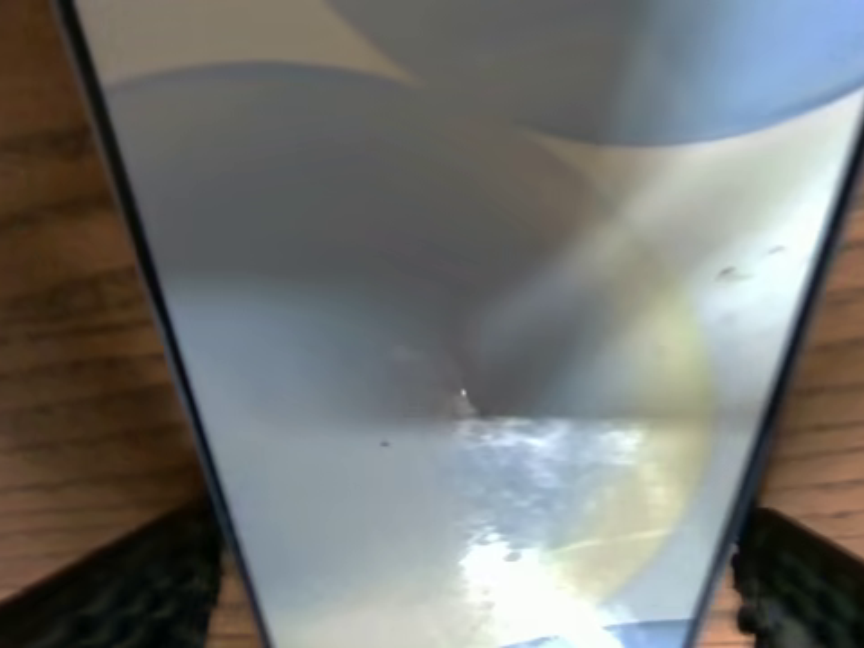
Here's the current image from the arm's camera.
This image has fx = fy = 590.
Find the gripper displacement, left-right and up-down in the camera view, that aligns it with the phone at pixel x=486, y=204. In meters, please. Round it. 0.00 m to the right, 0.06 m up.
